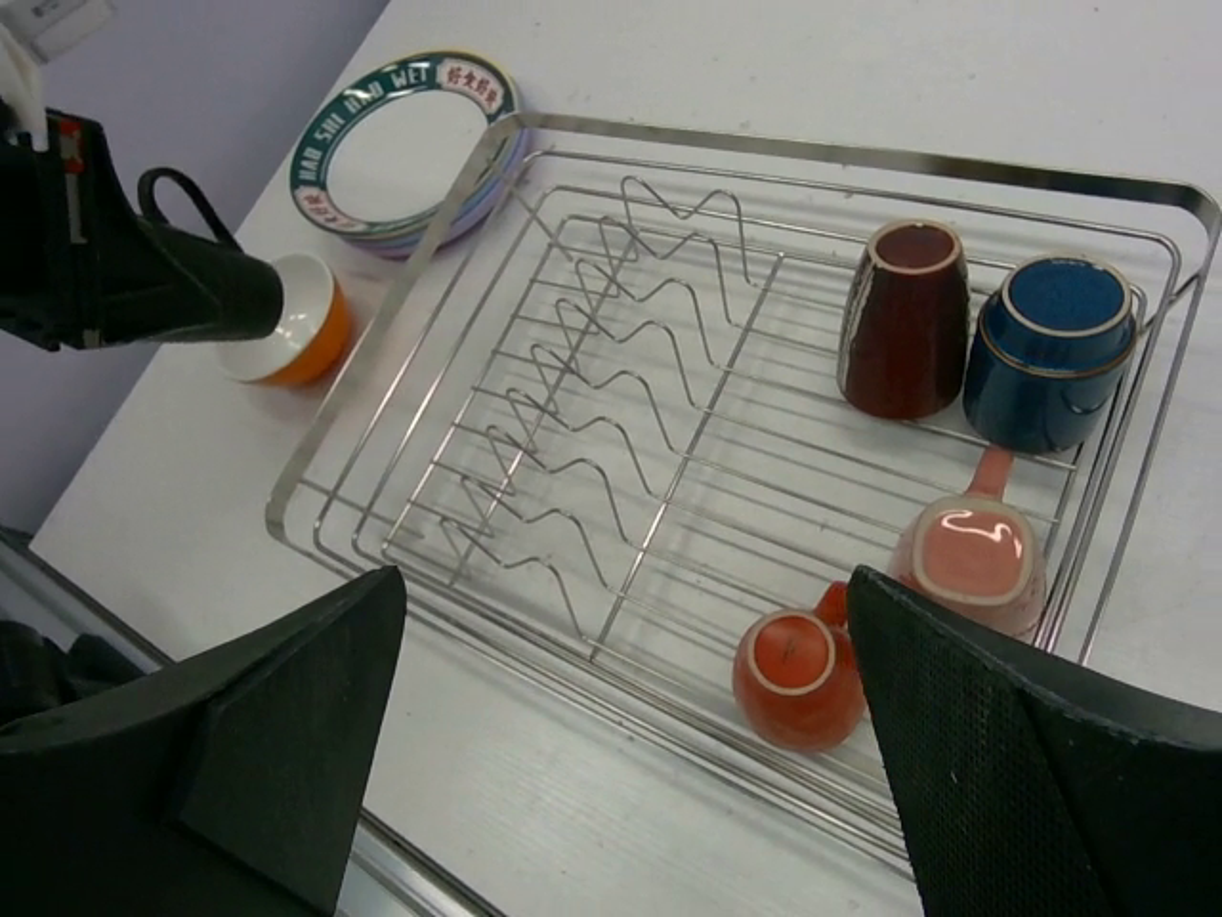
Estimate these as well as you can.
Query: left or right: which way should the pink mug at pixel column 969, row 553 move to be centred horizontally in the shot? Format: JSON
Result: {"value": "left"}
Query: Is the maroon mug at pixel column 905, row 314 down or up from the pink mug at pixel column 969, row 553, going by the image? Format: JSON
Result: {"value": "up"}
Query: quick one: in the image, would the blue mug at pixel column 1054, row 344 go down or up to get to the pink mug at pixel column 969, row 553? Format: JSON
Result: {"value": "down"}
Query: Tell me: right or left, which way does the maroon mug at pixel column 905, row 314 have to move to be centred across the width of the photo? Format: JSON
Result: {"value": "left"}
Query: width of the maroon mug at pixel column 905, row 314 more than 13 cm? Format: JSON
Result: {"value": false}
